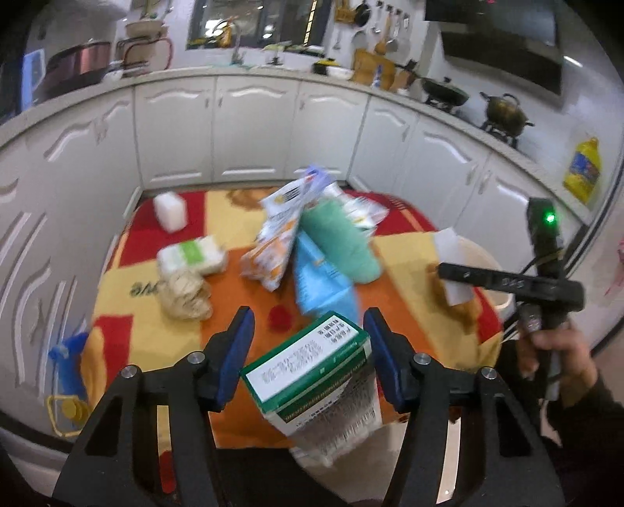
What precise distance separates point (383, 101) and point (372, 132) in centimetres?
21.7

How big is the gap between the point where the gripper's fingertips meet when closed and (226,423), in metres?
0.133

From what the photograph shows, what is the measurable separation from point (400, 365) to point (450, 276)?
0.192 meters

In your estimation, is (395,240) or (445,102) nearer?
(395,240)

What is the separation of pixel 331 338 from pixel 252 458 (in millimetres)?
201

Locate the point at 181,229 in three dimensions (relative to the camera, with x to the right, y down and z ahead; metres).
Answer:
(-0.189, -0.039, 0.323)

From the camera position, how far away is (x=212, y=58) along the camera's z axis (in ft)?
3.697

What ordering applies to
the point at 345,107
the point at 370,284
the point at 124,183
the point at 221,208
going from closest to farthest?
the point at 370,284, the point at 221,208, the point at 124,183, the point at 345,107

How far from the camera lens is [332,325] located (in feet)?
0.312

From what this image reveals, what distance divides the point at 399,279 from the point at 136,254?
371mm

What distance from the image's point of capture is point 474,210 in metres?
0.776

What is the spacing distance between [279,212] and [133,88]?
1242mm

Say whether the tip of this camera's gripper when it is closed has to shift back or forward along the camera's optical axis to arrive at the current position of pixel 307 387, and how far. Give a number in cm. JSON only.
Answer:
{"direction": "back", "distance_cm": 5.4}

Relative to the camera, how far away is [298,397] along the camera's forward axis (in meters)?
0.075

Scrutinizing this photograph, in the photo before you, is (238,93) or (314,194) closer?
(314,194)

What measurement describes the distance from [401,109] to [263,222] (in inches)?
44.14

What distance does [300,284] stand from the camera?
231 mm

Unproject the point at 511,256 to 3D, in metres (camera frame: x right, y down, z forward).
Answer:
(0.728, 0.003, 0.639)

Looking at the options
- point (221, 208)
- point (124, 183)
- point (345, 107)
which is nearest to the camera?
point (221, 208)

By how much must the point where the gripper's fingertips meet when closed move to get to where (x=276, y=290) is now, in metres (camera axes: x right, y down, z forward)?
(-0.037, 0.006, 0.144)

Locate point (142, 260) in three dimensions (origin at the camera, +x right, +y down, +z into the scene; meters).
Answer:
(-0.221, 0.007, 0.265)

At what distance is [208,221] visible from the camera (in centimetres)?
34.6

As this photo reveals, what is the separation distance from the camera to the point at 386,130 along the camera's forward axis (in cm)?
117.3

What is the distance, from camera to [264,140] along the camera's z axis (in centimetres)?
125.7

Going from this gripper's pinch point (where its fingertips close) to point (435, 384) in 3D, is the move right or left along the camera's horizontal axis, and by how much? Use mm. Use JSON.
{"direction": "right", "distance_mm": 39}

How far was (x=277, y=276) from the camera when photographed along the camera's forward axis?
217 mm
